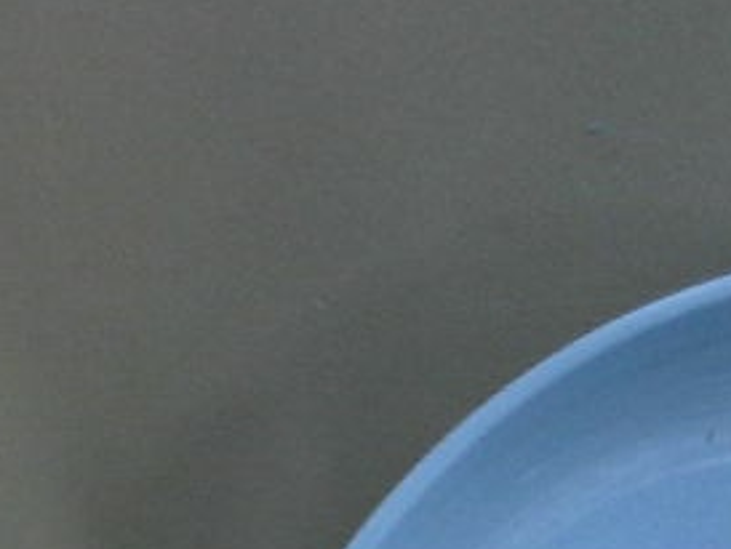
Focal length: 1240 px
Query: Range to point column 38, row 6, in cm? Leave out the unit.
Result: 17.7
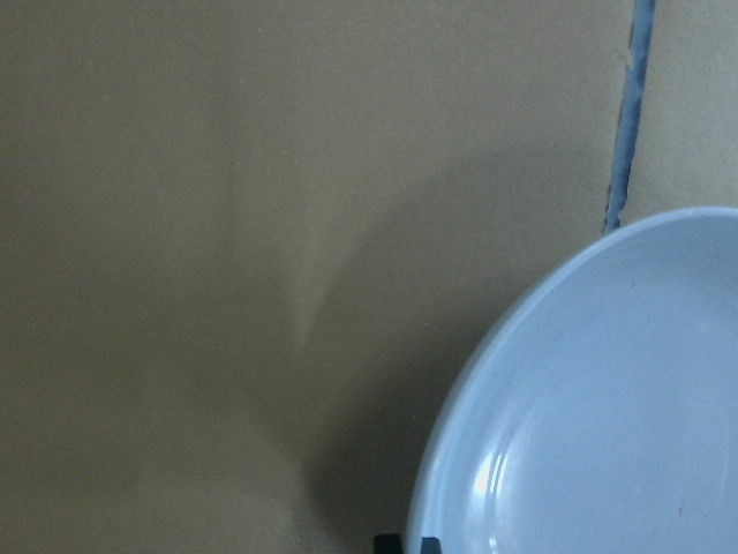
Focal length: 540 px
Query: Range to point column 488, row 107, in cm? Leave out the unit.
Result: 18.2
